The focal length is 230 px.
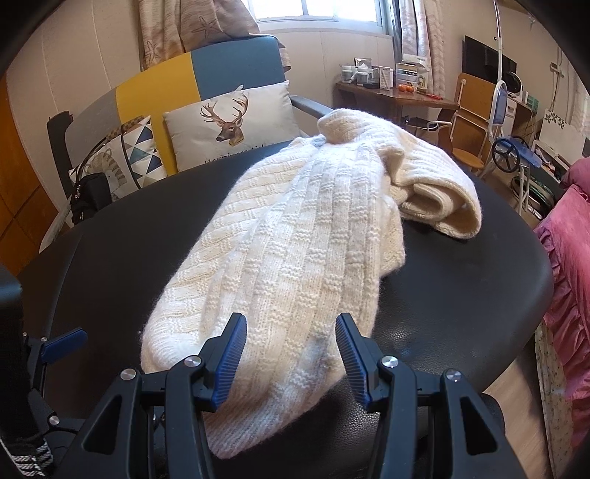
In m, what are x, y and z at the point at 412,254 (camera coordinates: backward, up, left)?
(-0.230, 0.004, -0.135)

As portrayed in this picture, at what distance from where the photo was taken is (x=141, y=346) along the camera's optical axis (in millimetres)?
195

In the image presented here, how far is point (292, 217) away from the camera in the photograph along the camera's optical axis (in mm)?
201

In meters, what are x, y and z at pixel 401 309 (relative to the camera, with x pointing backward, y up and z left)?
(-0.192, -0.048, -0.102)

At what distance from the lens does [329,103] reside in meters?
1.130

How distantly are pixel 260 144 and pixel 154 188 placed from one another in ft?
1.625

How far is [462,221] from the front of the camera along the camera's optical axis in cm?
22.4

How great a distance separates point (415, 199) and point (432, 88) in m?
1.346

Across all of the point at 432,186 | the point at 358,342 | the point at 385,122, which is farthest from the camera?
the point at 385,122

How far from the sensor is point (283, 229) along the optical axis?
19.4 centimetres

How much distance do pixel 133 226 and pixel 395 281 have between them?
16.57 inches

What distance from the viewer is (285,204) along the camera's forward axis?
0.219 metres

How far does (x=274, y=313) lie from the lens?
155mm

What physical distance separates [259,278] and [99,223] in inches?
18.89

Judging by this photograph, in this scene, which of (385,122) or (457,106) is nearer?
(385,122)

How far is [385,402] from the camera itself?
2.46 inches

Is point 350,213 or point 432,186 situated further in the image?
point 432,186

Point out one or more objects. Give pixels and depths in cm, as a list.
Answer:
- sweater [295, 240]: 18.6 cm
